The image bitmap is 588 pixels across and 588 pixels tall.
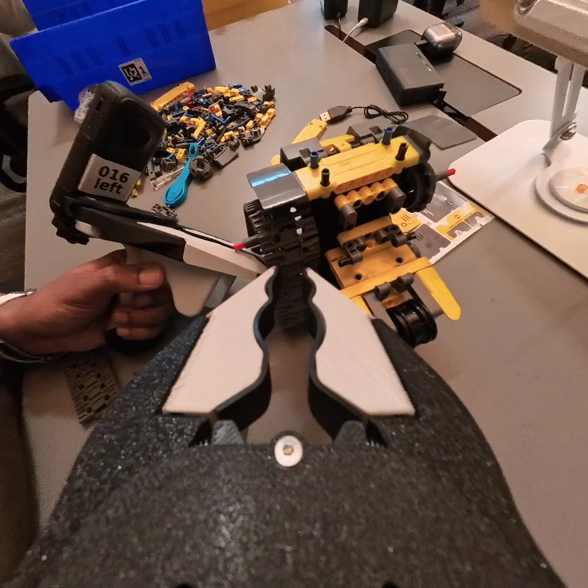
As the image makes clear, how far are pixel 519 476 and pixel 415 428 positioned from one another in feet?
0.633

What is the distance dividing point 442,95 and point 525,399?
1.264ft

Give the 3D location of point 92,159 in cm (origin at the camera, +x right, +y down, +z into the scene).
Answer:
(-14.6, -9.8, 17.9)

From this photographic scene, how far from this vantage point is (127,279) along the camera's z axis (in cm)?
17.5

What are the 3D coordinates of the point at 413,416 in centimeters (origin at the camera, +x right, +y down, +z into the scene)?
(3.1, 3.1, 6.3)

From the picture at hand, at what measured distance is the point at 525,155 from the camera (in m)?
0.291

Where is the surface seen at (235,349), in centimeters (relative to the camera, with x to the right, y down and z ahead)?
(-1.9, 1.8, 8.2)

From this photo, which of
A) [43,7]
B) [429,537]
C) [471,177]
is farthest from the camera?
[43,7]

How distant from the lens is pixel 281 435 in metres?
0.194

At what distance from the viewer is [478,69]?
1.246 feet

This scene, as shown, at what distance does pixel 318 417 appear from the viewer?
8.0 centimetres

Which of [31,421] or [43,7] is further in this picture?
[43,7]

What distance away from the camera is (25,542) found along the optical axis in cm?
17.6

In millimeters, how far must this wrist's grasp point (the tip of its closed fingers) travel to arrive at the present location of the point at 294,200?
41

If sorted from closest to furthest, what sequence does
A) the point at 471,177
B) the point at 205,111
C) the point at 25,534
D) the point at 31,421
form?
the point at 25,534
the point at 31,421
the point at 471,177
the point at 205,111

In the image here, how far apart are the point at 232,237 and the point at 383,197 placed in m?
0.186

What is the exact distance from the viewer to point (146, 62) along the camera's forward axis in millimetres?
414

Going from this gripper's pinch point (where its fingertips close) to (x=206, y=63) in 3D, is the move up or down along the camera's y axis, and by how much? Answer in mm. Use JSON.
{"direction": "up", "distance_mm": 403}

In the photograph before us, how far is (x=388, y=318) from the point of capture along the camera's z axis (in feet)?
0.509

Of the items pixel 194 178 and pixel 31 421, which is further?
pixel 194 178

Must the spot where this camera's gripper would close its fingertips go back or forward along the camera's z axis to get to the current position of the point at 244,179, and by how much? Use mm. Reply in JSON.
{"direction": "forward", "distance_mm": 175}

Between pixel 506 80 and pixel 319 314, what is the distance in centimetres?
51.3

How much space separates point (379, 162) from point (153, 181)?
0.312 m

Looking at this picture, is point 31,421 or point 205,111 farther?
point 205,111

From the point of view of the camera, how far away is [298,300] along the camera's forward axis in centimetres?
18.5

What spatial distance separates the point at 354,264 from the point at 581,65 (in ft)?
0.673

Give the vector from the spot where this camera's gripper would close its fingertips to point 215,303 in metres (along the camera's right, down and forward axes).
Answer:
(-0.068, 0.023, 0.060)
